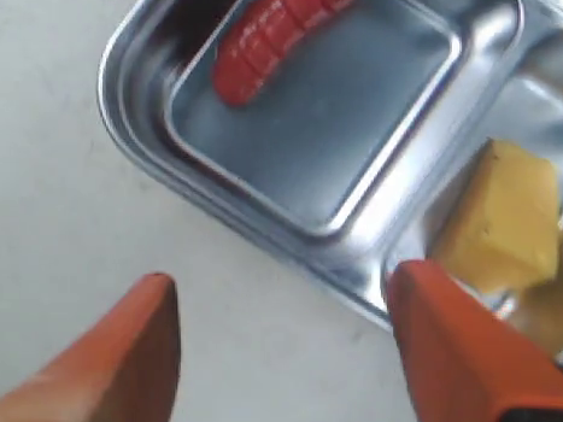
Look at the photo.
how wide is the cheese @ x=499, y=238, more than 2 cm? Yes
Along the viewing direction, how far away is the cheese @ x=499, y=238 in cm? 23.2
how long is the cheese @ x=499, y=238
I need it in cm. 6.2
